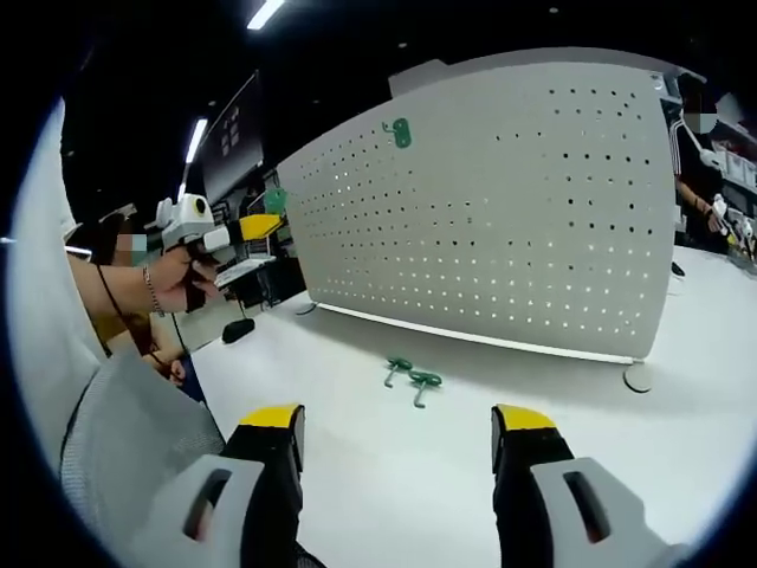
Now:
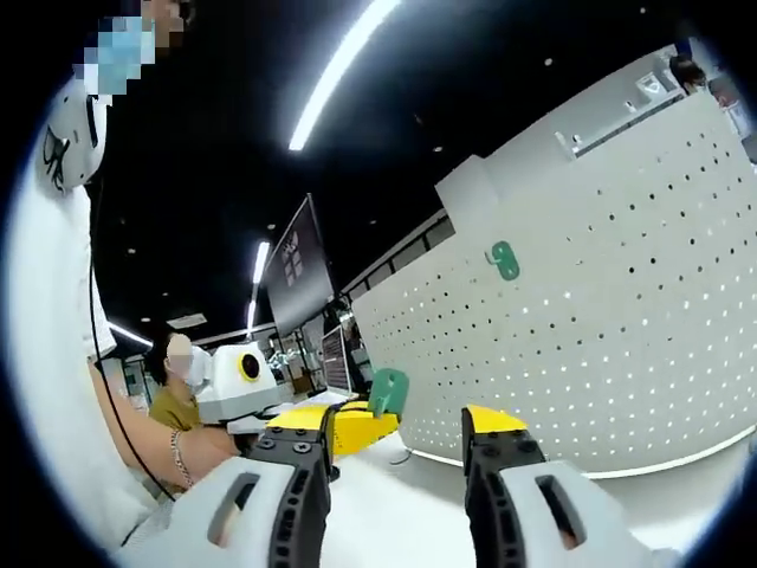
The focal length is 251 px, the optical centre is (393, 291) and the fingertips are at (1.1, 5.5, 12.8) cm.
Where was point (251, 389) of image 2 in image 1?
[201, 220]
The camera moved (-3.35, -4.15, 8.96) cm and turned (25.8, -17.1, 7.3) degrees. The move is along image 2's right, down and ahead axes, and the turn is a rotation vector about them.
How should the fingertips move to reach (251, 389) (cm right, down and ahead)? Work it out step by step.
Match in image 1: (201, 220)
Lens distortion: too large to triangulate
Estimated depth ≈ 17.9 cm
Right of the camera ≈ -12.2 cm
Down from the camera ≈ 8.5 cm
From the fingertips = (right, down, depth) − fingertips = (-12.2, 8.5, 17.9) − (1.1, 5.5, 12.8) = (-13.3, 3.0, 5.1) cm
Between the fingers? no
